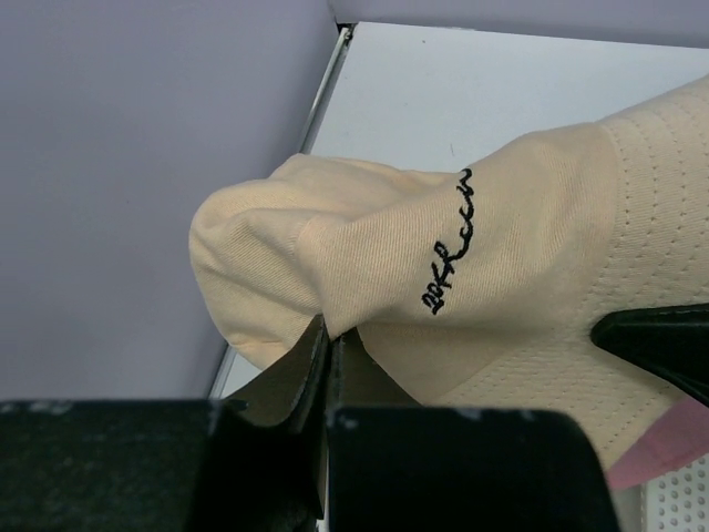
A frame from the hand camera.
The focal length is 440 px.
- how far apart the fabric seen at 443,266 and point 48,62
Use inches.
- I'd say 13.3 in.
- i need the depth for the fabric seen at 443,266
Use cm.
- 12.3 cm, roughly.
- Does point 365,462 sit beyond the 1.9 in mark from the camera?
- No
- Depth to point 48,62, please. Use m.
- I'd say 0.307 m.
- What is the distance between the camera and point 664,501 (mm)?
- Approximately 344 mm.
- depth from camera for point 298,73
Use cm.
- Approximately 62.7 cm.
